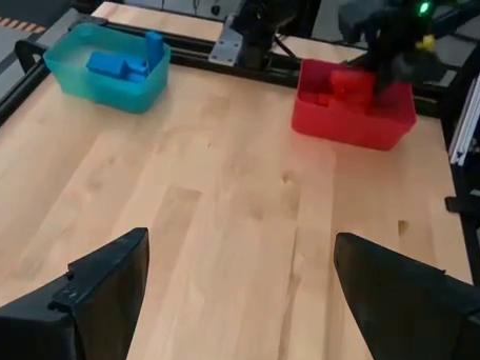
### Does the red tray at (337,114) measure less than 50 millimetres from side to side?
no

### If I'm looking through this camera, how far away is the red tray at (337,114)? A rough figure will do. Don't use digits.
five hundred thirty-three millimetres

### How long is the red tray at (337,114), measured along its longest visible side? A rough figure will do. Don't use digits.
one hundred ninety-nine millimetres

